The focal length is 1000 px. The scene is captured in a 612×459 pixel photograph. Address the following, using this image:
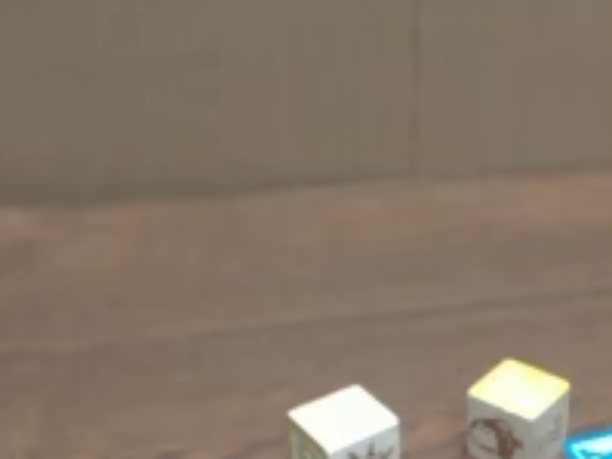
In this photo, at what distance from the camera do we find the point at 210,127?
24.41 inches

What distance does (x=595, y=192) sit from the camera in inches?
23.78

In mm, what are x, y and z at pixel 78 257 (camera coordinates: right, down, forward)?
(-114, 16, 555)

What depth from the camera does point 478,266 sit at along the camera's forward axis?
52.6 cm

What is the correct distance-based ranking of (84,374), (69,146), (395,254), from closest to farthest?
(84,374), (395,254), (69,146)

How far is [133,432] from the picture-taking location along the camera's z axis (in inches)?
16.28

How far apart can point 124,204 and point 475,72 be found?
22.3 centimetres

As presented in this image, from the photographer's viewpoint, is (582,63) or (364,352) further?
(582,63)

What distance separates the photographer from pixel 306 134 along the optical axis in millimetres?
626

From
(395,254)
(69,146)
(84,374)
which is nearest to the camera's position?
(84,374)

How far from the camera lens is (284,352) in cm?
45.9

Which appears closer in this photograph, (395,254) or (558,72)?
(395,254)

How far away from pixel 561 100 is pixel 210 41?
21.9 cm

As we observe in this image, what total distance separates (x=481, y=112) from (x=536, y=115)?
3.8cm

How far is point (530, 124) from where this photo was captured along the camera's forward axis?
638 millimetres

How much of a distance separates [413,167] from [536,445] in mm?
305

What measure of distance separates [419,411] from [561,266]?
0.152 meters

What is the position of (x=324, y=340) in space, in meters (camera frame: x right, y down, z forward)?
(0.010, 0.051, 0.467)

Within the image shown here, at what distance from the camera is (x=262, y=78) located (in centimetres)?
61.0

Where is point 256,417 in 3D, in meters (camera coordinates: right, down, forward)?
(-0.018, 0.077, 0.416)

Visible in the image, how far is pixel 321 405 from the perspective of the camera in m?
0.368

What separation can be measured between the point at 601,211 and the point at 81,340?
299 millimetres
